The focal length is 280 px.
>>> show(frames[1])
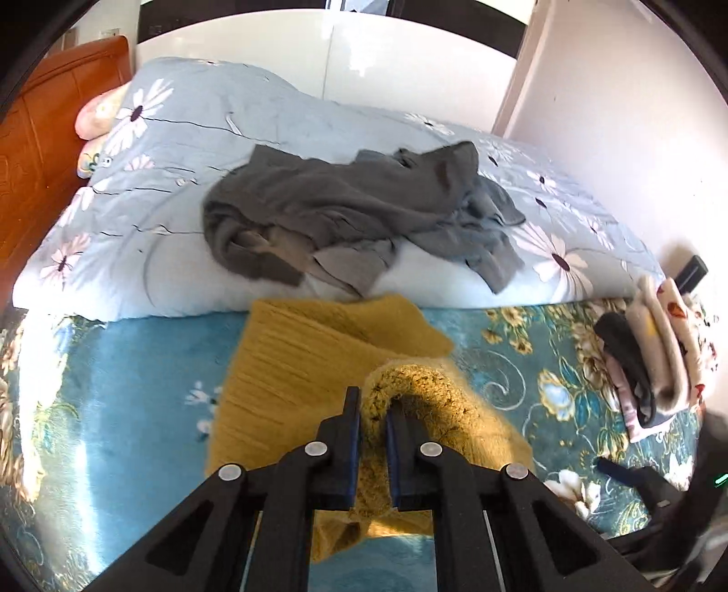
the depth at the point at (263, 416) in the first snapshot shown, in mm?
230 mm.
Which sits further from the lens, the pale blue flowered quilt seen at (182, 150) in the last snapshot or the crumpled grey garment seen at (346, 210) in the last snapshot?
The pale blue flowered quilt.
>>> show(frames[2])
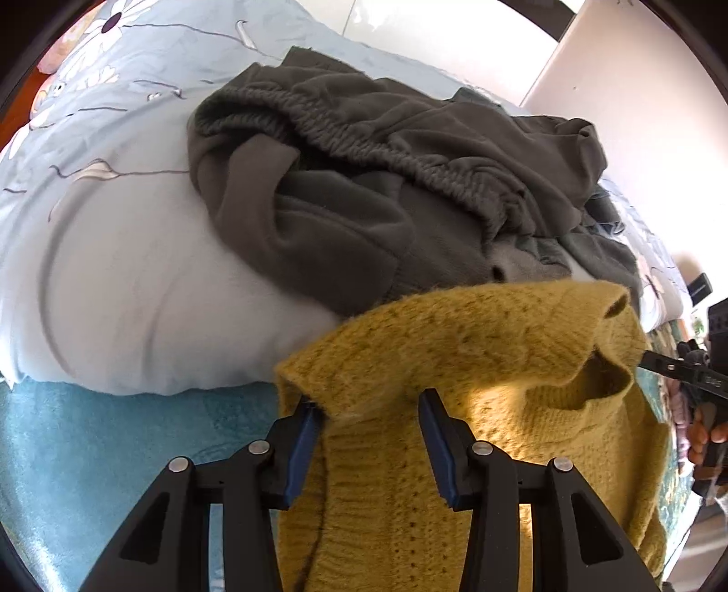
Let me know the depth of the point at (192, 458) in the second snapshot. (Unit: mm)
107 mm.
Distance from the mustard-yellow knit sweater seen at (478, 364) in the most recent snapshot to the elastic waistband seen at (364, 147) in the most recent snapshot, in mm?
125 mm.
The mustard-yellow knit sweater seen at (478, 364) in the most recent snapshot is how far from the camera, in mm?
104 mm.
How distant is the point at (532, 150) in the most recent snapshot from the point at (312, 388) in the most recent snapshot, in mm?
338 mm.
